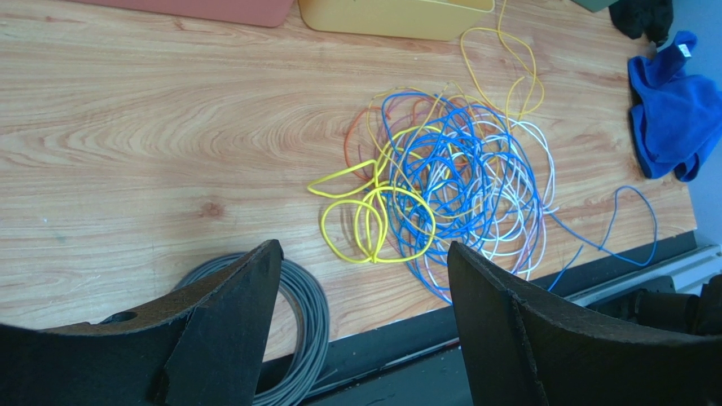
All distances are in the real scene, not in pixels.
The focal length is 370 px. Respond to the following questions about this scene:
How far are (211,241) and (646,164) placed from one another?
61.4 cm

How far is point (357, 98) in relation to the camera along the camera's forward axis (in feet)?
1.10

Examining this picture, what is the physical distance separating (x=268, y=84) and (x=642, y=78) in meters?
0.60

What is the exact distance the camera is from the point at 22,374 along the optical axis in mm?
41

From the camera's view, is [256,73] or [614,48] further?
[614,48]

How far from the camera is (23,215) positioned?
0.708ft

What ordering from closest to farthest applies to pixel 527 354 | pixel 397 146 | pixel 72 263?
pixel 527 354 → pixel 72 263 → pixel 397 146

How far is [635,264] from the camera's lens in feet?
1.70

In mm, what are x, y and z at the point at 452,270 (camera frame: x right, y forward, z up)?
(33, 140, -24)

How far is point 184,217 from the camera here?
0.26 m

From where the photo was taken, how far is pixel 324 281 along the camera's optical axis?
29.8 cm

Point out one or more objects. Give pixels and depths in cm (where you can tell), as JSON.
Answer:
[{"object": "cables", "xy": [440, 194]}, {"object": "grey coil", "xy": [301, 304], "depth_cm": 27.8}]

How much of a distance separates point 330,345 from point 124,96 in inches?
9.42

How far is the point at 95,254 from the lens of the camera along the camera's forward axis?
229mm

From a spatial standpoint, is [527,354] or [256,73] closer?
[527,354]

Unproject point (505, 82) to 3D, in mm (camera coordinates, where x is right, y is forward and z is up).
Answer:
(167, 436, 148)

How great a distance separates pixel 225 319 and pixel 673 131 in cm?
69.4

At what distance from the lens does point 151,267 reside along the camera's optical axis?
242 mm
